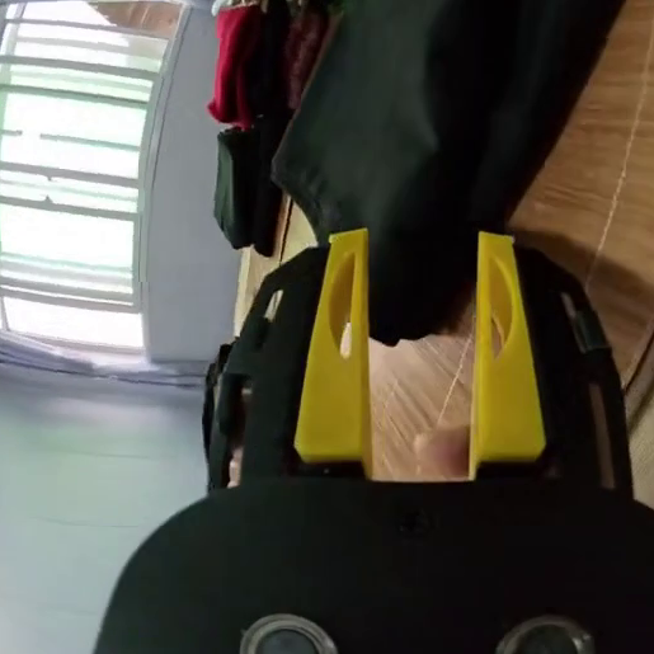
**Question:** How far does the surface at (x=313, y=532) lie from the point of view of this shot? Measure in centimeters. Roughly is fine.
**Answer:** 5 cm

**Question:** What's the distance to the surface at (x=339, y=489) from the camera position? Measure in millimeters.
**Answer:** 57 mm

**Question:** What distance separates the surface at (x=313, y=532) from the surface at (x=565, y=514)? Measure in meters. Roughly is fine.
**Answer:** 0.04 m

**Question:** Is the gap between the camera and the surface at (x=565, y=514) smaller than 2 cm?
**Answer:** no

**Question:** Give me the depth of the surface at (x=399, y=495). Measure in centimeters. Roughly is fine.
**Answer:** 5 cm

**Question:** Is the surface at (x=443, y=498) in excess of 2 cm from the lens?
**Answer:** yes

